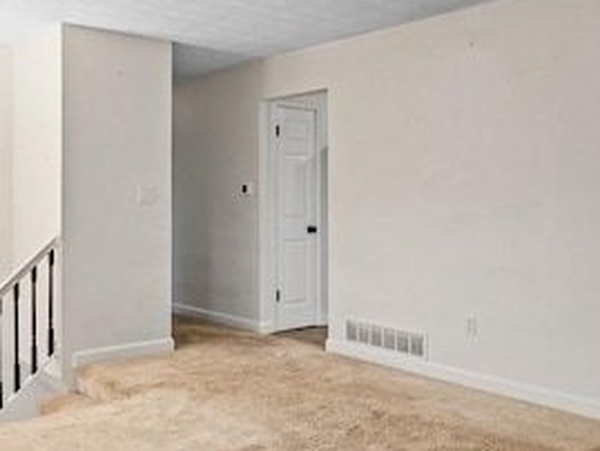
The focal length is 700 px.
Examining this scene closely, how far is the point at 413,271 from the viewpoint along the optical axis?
16.1 feet

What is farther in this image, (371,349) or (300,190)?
(300,190)

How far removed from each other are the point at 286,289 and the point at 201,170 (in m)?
1.50

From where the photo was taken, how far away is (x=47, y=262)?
4997mm

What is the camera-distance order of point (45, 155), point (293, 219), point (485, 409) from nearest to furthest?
point (485, 409) → point (45, 155) → point (293, 219)

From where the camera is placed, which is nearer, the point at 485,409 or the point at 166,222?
the point at 485,409

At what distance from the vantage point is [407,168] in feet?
16.2

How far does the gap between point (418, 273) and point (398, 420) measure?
1.32m

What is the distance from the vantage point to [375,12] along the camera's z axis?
4556mm

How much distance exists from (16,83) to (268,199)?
2.27 metres

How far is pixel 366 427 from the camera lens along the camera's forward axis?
3722 mm

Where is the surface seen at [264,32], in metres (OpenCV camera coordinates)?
(-0.25, -1.42, 5.11)

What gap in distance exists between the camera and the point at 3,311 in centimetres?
534

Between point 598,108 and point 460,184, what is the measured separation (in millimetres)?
1024

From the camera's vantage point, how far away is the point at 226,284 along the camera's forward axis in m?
6.73

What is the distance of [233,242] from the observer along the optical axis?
6.61 meters

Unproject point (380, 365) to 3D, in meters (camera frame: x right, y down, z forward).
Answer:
(0.59, 1.02, 5.10)

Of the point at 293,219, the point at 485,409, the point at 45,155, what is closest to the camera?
the point at 485,409

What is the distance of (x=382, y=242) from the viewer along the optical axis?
5134 millimetres

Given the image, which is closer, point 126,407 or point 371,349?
point 126,407

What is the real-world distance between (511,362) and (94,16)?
11.4 feet

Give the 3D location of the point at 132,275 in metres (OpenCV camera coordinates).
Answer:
(-1.23, 0.37, 5.23)

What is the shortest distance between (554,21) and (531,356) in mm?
1994
